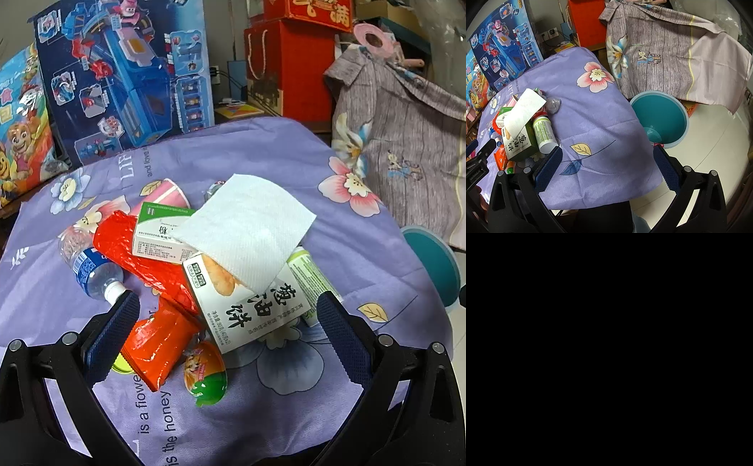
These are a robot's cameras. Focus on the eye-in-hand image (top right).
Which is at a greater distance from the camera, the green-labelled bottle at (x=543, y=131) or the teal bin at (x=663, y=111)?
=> The teal bin
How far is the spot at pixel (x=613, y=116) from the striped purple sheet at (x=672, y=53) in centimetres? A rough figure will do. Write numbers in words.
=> Forty-eight centimetres
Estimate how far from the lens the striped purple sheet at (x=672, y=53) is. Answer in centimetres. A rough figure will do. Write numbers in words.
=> Forty-four centimetres
